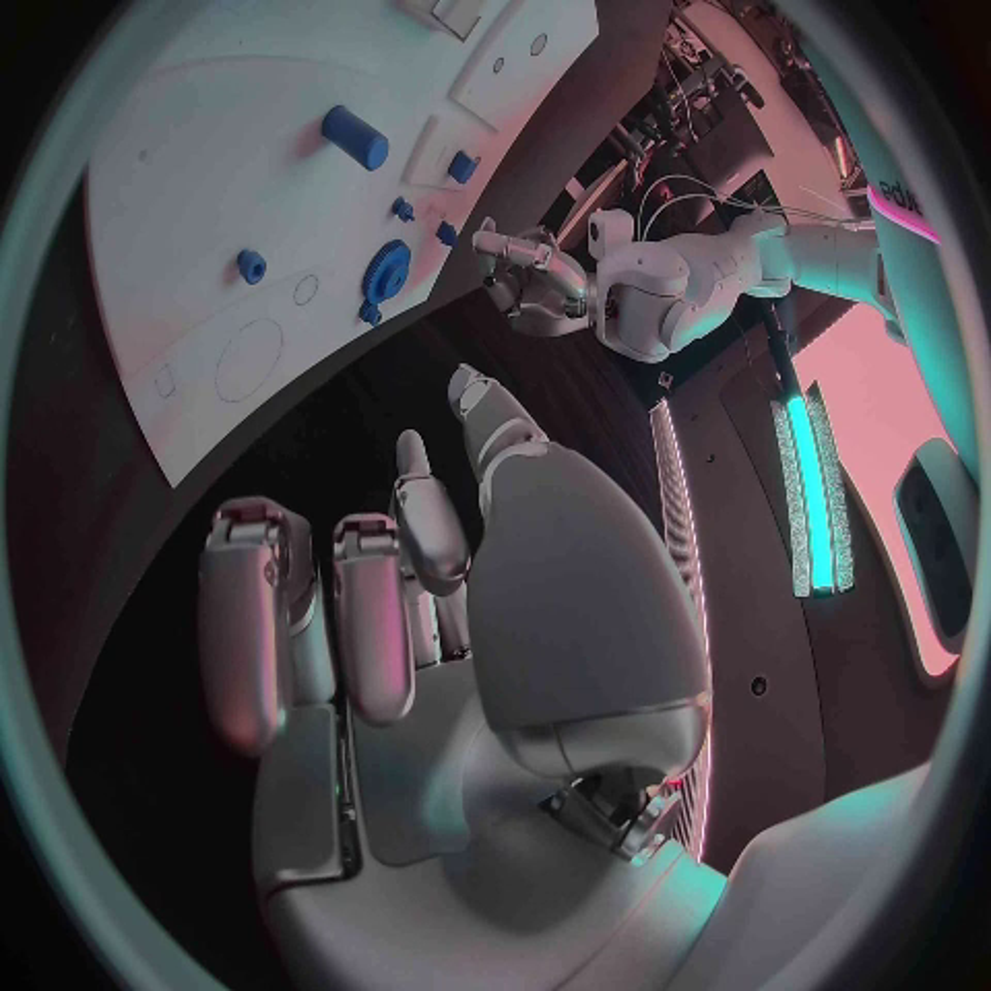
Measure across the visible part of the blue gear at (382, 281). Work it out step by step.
True span ≈ 5.9 cm
Edges: (371, 303), (402, 242)
Span in the image = sqrt((402 - 371)^2 + (303 - 242)^2) = 68 px
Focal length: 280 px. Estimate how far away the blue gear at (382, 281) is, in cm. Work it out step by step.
Depth = focal length * true span / span in the image = 280 * 5.9 / 68 = 24.3 cm
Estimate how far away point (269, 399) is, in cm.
21.8
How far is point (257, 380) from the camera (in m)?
0.179
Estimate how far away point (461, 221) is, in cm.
30.2
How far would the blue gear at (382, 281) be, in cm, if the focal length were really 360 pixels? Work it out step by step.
Depth = focal length * true span / span in the image = 360 * 5.9 / 68 = 31.2 cm
